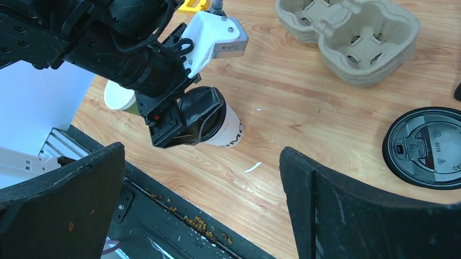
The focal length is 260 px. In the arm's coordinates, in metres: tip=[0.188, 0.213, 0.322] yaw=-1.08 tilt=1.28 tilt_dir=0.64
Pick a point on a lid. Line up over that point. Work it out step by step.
Lid: pixel (426, 141)
Going straight down, the gripper lands at: (299, 192)
Gap right in the picture ≈ 0.161 m
Gap up in the picture ≈ 0.044 m
Picture right, in the arm's axes = (cos(yaw), sin(yaw)) = (cos(-1.08), sin(-1.08)) = (0.471, -0.882)
Picture up, in the arm's axes = (-sin(yaw), cos(yaw)) = (0.882, 0.471)
Move = gap right × picture right + gap up × picture up = 0.161 × (0.471, -0.882) + 0.044 × (0.882, 0.471) = (0.115, -0.121) m
Target = tip + move = (0.188, 0.213) + (0.115, -0.121) = (0.303, 0.092) m
Distance to move = √(0.115² + (-0.121)²) = 0.167 m
Lined up before moving (within 0.02 m)? 0.167 ≥ 0.02, so no
